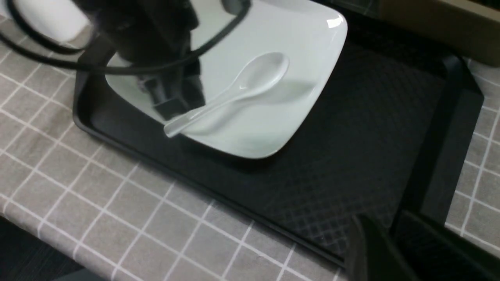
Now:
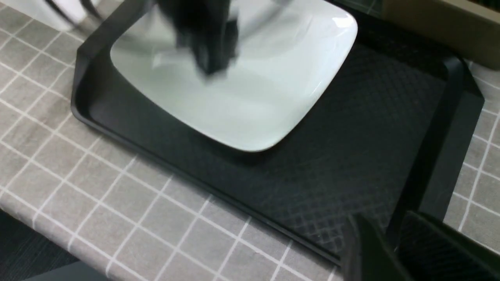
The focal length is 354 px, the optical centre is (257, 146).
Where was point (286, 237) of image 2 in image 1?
[289, 240]
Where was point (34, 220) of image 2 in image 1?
[39, 229]
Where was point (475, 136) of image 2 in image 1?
[475, 133]
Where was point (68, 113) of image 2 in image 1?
[71, 122]
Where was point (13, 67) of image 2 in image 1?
[15, 79]
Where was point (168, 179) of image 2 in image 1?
[171, 185]
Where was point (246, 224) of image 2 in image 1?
[249, 228]
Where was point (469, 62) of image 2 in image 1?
[468, 60]
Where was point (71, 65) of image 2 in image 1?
[72, 75]
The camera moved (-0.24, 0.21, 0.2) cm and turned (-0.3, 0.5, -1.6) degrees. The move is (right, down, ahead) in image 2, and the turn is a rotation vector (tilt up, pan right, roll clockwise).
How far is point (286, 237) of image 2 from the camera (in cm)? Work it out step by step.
Match in image 1: (289, 240)
Lens distortion: small
Without the rotation = (289, 240) rotated by (0.3, -0.5, 1.6) degrees = (283, 239)
Shift in x = 283 − 286 = -3 px, too small to triangulate
Depth ≈ 35.5 cm
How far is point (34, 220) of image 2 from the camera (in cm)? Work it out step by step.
Match in image 1: (39, 229)
Lens distortion: small
Without the rotation = (39, 229) rotated by (0.3, -0.5, 1.6) degrees = (33, 221)
Shift in x = 33 − 34 = -1 px, too small to triangulate
Depth ≈ 36.4 cm
